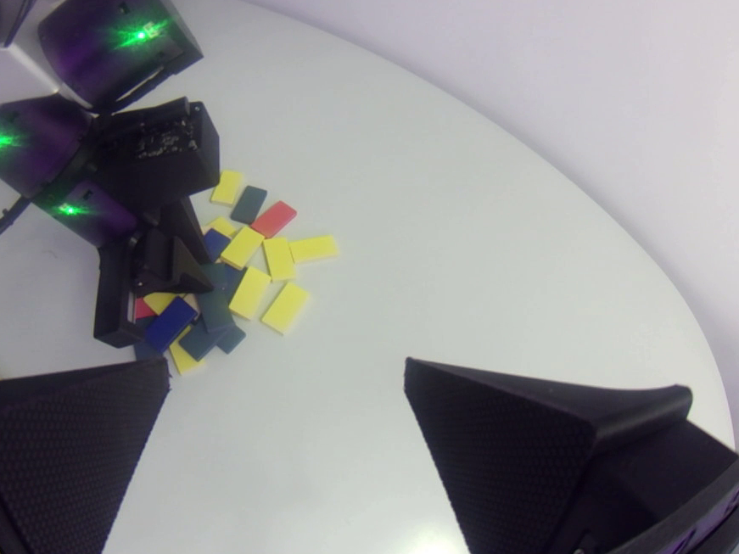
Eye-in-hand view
Please tell me whether point [585, 231] or point [422, 219] is farther from the camera. Tell me briefly.
Out of point [585, 231] and point [422, 219], the one further from the camera is point [585, 231].
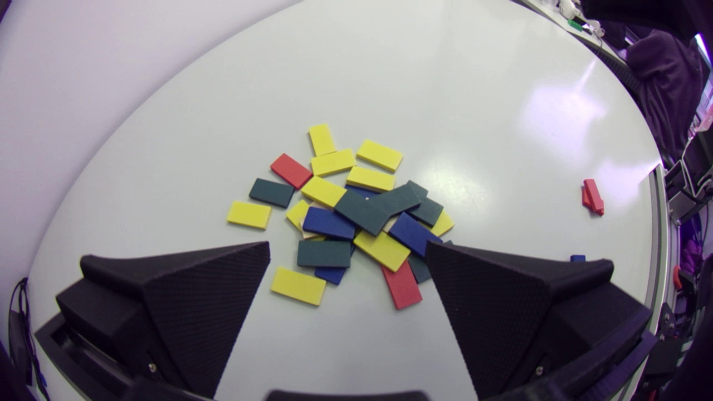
Please tell me whether point [471, 156] or point [197, 23] is farther from the camera. Tell me briefly.
Out of point [471, 156] and point [197, 23], the one further from the camera is point [197, 23].
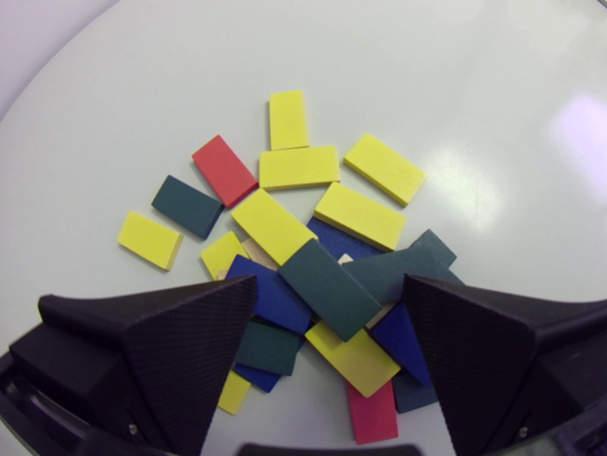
Please tell me whether point [251, 437] or point [518, 140] is farther from the camera. Tell me briefly.
Out of point [251, 437] and point [518, 140], the one further from the camera is point [518, 140].
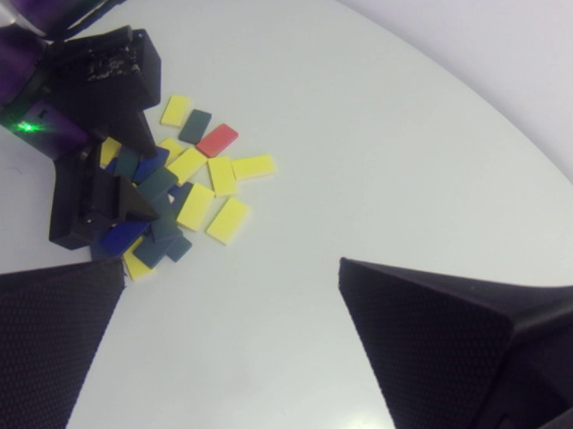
Please tell me whether point [460, 271] or point [135, 382] is farther from the camera. Tell me briefly.
Out of point [460, 271] and point [135, 382], the one further from the camera is point [460, 271].
